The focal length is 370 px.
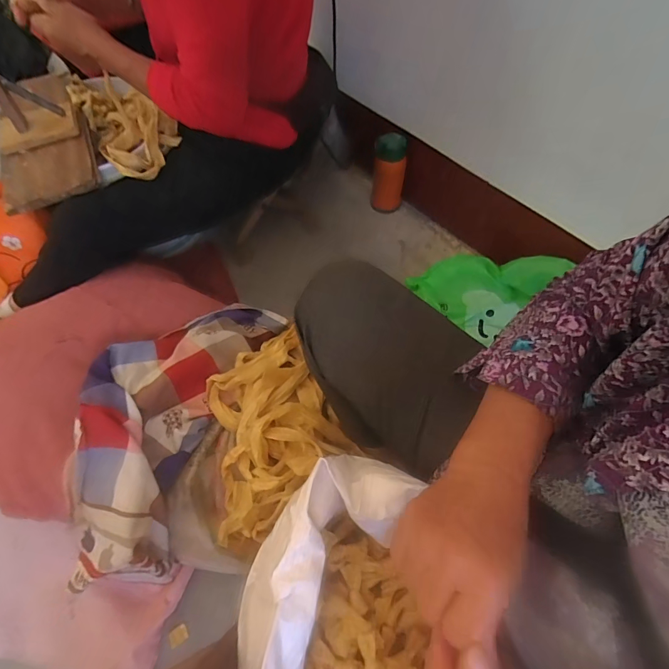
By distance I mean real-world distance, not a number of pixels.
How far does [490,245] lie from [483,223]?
9.5 cm

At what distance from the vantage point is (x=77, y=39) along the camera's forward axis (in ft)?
1.886

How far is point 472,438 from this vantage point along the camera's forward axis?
290 millimetres

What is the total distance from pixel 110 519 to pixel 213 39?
27.09 inches

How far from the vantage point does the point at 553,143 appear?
0.599 meters

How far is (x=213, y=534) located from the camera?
0.575m

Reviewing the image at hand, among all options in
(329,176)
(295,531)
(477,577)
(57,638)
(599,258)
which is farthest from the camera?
(329,176)

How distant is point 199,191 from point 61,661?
3.060ft

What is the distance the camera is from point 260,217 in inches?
38.87

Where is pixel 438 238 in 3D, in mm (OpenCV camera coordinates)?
(287, -264, 1028)

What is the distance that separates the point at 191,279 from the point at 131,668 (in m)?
0.756

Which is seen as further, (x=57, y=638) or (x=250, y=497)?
(x=57, y=638)

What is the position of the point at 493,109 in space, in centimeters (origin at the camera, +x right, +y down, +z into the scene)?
(22.7, -32.2, 53.6)

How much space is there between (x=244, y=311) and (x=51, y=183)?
412 millimetres

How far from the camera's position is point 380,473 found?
38.0 cm

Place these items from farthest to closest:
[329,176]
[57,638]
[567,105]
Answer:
[329,176] → [57,638] → [567,105]

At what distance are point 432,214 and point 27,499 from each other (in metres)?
1.120

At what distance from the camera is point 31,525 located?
2.198 feet

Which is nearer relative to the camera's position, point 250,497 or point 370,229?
point 250,497

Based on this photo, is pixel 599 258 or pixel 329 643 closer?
pixel 599 258

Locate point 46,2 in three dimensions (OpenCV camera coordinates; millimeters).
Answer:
(-447, -515, 581)

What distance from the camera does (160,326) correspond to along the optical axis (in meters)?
0.714

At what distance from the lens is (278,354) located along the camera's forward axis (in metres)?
0.664
